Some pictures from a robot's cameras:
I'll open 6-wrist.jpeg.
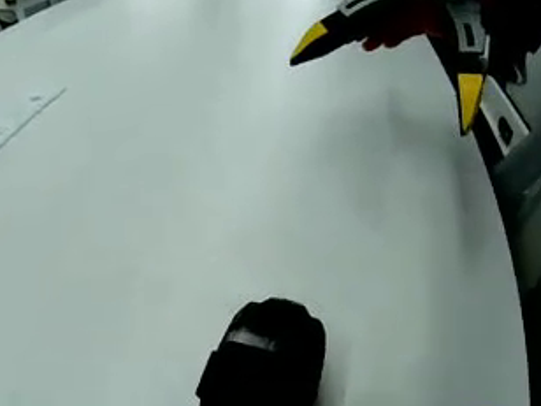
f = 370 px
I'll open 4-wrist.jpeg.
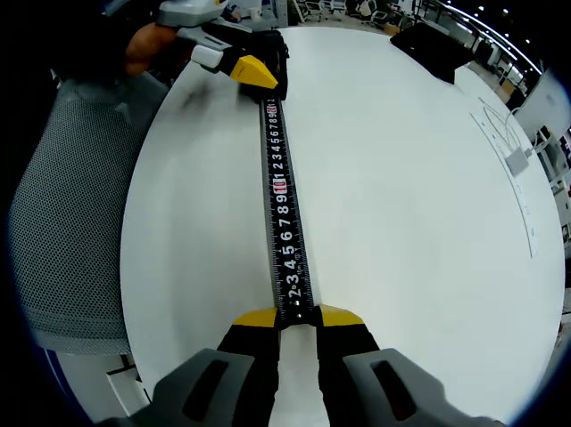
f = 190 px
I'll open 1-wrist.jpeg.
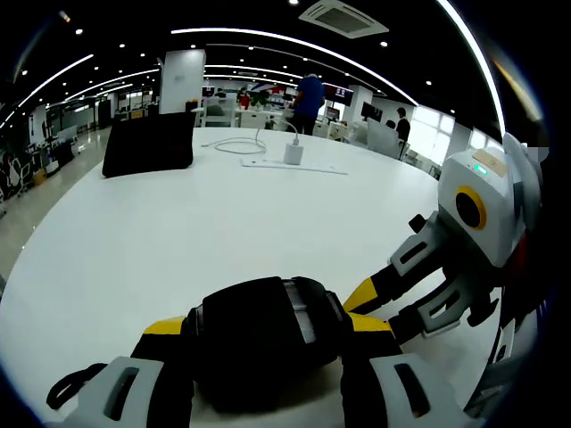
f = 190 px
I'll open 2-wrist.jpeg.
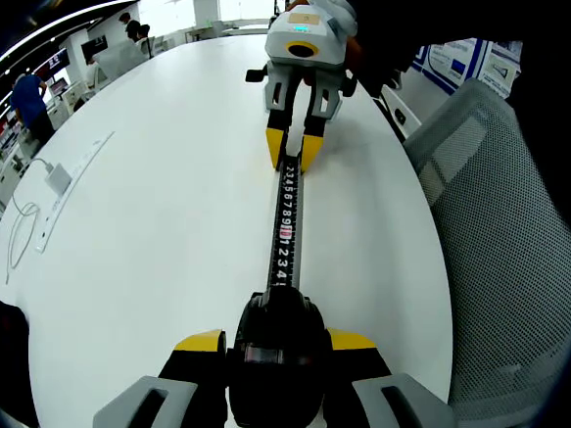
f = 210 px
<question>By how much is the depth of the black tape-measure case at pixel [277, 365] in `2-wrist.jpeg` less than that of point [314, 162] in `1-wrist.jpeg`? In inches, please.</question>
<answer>19.0</answer>
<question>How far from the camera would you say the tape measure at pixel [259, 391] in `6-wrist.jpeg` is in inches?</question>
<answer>4.9</answer>
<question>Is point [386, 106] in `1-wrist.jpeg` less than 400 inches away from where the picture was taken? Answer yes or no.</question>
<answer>yes</answer>
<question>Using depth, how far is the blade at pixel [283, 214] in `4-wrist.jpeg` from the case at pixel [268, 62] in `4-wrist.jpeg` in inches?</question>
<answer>6.3</answer>
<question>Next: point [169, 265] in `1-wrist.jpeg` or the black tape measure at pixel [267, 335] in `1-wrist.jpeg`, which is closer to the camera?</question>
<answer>black tape measure at pixel [267, 335] in `1-wrist.jpeg`</answer>
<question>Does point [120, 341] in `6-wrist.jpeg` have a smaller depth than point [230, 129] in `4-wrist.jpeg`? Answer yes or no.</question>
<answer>no</answer>
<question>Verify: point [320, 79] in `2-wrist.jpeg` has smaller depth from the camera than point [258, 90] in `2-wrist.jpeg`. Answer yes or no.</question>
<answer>yes</answer>
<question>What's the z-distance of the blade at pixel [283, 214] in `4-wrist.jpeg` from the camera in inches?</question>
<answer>5.3</answer>
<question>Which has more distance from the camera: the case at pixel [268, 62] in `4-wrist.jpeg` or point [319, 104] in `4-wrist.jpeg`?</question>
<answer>point [319, 104] in `4-wrist.jpeg`</answer>
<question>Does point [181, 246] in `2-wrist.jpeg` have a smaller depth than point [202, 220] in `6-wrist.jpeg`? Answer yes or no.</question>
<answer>yes</answer>
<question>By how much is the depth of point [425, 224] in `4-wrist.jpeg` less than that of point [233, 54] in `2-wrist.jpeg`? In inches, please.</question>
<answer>19.9</answer>
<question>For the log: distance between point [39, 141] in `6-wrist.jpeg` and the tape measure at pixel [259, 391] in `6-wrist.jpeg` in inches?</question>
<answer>15.8</answer>
